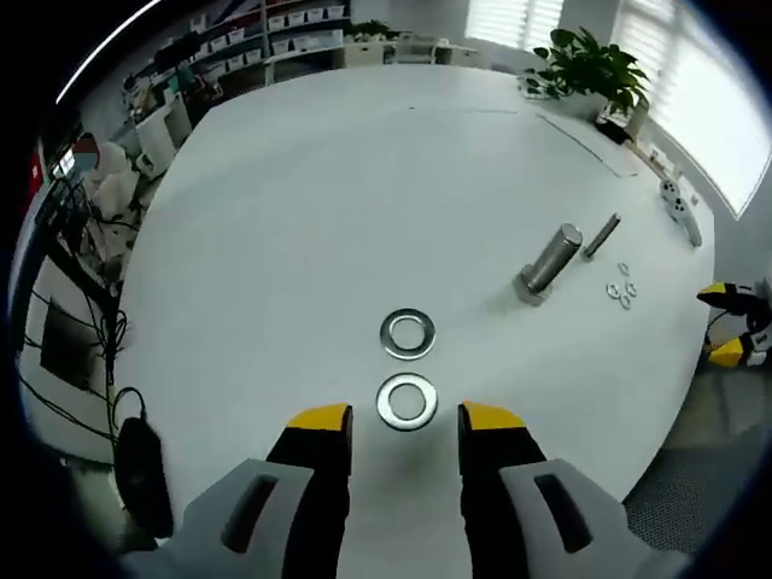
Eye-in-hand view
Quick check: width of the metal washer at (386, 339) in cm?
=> 3.6
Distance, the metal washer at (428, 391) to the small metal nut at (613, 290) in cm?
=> 21.0
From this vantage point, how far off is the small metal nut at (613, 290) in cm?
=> 19.1
